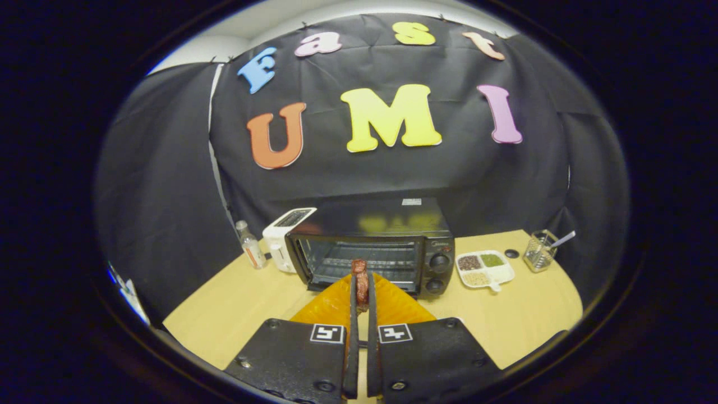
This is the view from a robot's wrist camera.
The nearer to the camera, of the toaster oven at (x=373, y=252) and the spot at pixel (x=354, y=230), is the spot at pixel (x=354, y=230).
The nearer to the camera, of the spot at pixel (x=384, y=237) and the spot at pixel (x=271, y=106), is the spot at pixel (x=384, y=237).
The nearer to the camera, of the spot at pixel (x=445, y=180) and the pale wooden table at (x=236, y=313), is the pale wooden table at (x=236, y=313).
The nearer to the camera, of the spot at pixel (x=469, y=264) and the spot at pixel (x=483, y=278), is the spot at pixel (x=483, y=278).
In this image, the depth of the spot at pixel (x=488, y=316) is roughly 234 mm.
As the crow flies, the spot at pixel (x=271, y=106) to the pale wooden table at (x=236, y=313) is 922 mm.
